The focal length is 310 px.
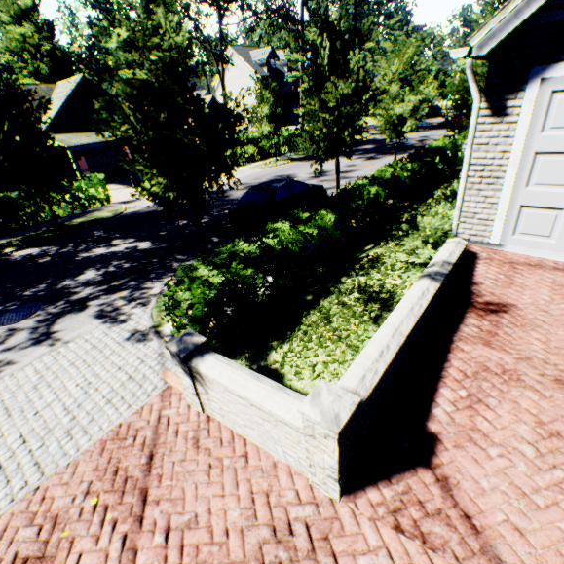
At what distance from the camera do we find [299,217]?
813cm

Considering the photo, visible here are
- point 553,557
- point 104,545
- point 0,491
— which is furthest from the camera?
point 0,491

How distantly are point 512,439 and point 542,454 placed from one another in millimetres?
254

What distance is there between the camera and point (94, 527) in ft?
12.5

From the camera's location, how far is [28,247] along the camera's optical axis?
13735 mm

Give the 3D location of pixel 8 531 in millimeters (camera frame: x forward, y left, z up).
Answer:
(4005, 3471, -3157)

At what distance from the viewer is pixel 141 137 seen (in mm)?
7221

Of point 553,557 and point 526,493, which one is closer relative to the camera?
point 553,557

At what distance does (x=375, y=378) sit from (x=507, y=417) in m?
1.61

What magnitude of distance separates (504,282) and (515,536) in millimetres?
4205

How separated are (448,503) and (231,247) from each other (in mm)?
5595

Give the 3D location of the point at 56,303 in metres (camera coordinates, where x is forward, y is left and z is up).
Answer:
(9.09, 6.57, -0.61)

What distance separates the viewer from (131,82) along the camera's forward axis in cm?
658

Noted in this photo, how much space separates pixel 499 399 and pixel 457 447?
2.78 feet

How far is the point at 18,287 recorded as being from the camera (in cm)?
1028

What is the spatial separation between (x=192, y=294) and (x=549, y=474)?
496cm

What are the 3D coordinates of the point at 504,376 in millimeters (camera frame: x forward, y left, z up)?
(4018, -2860, -1213)

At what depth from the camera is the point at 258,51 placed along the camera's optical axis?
1802 inches

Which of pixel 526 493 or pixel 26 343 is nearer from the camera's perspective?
pixel 526 493

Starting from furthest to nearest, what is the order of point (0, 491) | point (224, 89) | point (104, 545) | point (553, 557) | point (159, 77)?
1. point (224, 89)
2. point (159, 77)
3. point (0, 491)
4. point (104, 545)
5. point (553, 557)

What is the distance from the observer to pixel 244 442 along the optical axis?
440 centimetres

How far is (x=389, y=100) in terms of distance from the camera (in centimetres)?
1751

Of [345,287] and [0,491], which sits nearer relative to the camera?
[0,491]
